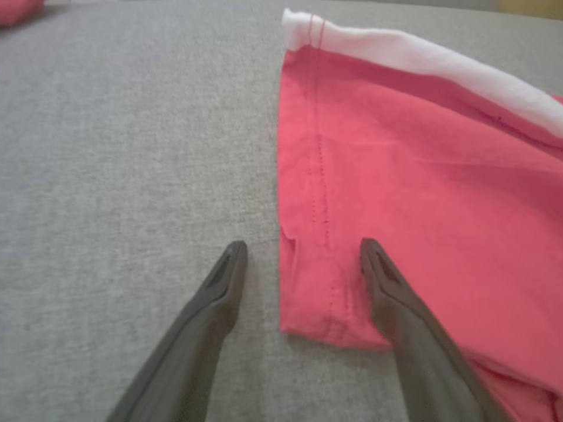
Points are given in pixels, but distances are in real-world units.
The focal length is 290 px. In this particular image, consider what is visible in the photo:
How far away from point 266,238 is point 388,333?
0.054 meters

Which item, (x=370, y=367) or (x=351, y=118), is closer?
(x=370, y=367)

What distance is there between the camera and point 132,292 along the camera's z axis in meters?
0.098

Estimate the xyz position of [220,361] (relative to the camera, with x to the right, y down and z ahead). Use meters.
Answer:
(-0.019, 0.048, 0.089)

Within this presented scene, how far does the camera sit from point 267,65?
0.165m

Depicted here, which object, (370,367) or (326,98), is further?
(326,98)

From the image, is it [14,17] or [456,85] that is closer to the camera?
[456,85]

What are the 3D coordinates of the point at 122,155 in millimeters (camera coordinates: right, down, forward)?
(-67, -24, 126)

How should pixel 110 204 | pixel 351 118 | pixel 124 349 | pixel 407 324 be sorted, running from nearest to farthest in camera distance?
pixel 407 324 < pixel 124 349 < pixel 110 204 < pixel 351 118

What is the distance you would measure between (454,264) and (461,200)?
0.102 ft

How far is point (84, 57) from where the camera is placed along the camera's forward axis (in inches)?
6.42

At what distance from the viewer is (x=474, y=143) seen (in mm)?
120

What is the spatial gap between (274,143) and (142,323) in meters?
0.090

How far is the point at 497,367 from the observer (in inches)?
3.14

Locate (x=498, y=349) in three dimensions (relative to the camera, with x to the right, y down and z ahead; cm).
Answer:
(6.8, 4.4, 8.2)

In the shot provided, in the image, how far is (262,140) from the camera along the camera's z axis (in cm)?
13.5

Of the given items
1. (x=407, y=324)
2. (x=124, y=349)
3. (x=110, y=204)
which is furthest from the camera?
(x=110, y=204)

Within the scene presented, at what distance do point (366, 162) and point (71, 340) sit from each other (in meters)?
0.125

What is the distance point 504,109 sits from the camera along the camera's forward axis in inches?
4.96

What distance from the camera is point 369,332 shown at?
8.7 cm

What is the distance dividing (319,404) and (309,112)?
11.9 cm

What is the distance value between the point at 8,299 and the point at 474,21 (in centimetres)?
34.3

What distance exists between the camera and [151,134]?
0.437 ft
